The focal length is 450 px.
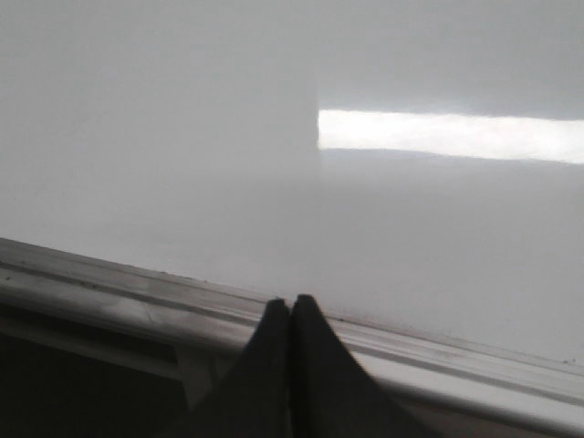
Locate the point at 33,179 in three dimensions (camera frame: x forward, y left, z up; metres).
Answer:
(0.197, 0.114, 0.013)

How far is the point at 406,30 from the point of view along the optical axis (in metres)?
0.187

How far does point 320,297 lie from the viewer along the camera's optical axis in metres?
0.168

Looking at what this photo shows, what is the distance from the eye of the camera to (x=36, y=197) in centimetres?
19.5

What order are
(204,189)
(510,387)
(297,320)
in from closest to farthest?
(297,320), (510,387), (204,189)

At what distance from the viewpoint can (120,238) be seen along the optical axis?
18.5 centimetres

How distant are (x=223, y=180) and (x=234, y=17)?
0.242ft

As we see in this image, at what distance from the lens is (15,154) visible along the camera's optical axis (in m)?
0.200

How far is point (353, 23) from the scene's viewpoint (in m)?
0.191

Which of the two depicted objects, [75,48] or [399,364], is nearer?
[399,364]

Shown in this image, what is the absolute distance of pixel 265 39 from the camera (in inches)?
7.67

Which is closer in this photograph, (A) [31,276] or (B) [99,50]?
(A) [31,276]

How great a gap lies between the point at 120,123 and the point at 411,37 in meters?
0.129

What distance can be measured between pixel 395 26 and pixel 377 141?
0.165ft

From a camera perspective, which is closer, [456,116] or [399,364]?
[399,364]

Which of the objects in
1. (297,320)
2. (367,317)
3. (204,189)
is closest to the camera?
(297,320)

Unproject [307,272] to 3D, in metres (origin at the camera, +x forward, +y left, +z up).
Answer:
(0.172, -0.005, -0.024)

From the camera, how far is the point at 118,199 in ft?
0.624

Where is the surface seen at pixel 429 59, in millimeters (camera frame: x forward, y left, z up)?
(183, -55, 61)

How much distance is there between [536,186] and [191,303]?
137 millimetres

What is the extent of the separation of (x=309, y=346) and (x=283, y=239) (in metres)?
0.092

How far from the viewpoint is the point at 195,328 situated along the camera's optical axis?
0.161m

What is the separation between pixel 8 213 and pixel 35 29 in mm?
89
